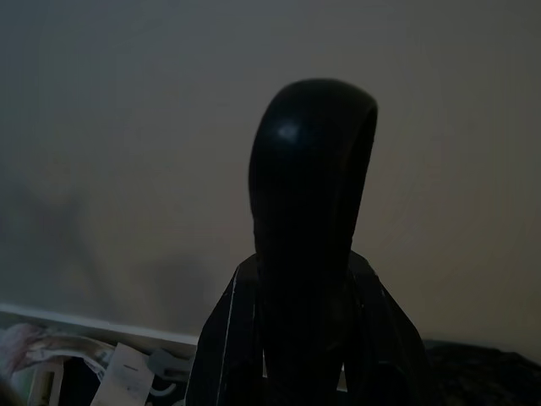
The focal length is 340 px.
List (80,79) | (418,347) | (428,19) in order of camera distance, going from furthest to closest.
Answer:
(80,79), (428,19), (418,347)

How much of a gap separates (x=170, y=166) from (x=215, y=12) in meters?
0.194

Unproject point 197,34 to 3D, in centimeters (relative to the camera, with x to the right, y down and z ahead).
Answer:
(-6.9, -15.6, 32.4)

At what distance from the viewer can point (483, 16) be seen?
27.5 centimetres

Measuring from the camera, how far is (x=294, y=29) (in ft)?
1.005

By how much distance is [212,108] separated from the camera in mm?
371

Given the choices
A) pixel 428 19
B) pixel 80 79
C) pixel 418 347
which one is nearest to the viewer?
pixel 418 347

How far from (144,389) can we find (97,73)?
63.9 cm

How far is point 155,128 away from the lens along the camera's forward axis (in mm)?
402

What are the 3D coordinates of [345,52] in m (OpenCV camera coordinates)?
(0.068, -0.133, 0.310)

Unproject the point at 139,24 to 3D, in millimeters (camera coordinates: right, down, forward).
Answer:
(-125, -167, 328)

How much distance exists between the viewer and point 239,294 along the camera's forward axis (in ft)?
0.260

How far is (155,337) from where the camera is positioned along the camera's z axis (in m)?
0.731

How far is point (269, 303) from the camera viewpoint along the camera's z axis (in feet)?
0.238

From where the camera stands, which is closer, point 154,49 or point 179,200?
point 154,49

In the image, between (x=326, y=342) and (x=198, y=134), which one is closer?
(x=326, y=342)

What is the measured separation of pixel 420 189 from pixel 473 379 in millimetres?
326

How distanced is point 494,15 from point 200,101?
27.5cm

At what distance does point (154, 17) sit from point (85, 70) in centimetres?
10.7

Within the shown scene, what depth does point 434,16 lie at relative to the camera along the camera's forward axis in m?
0.280

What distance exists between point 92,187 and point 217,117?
0.761 ft

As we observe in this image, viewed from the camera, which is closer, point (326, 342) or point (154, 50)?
point (326, 342)

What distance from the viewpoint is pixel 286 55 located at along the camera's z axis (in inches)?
12.68
